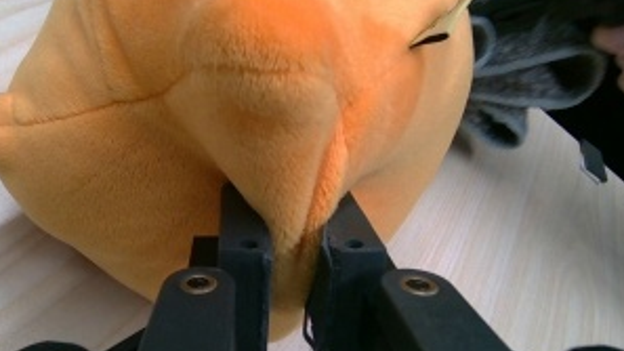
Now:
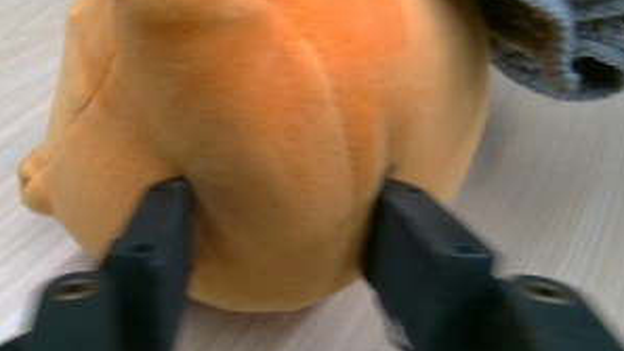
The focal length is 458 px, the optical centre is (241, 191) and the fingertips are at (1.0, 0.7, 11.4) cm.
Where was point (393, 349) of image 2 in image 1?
[305, 344]
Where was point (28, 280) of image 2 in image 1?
out of view
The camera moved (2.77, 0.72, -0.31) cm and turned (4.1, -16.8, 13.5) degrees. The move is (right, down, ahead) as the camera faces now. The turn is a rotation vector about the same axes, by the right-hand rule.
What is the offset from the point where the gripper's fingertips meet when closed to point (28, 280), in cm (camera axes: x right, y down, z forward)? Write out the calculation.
Match in image 1: out of view, so can't triangulate
Estimated depth ≈ 16.1 cm
Right of the camera = (x - centre x) × depth / focal length = (28 - 241) × 16.1 / 458 = -7.5 cm
Down from the camera = (y - centre y) × depth / focal length = (280 - 191) × 16.1 / 458 = 3.1 cm
From the fingertips = (right, down, depth) - fingertips = (-7.5, 3.1, 16.1) - (1.0, 0.7, 11.4) = (-8.5, 2.4, 4.7) cm
Would closing now pinch that exact spot? no
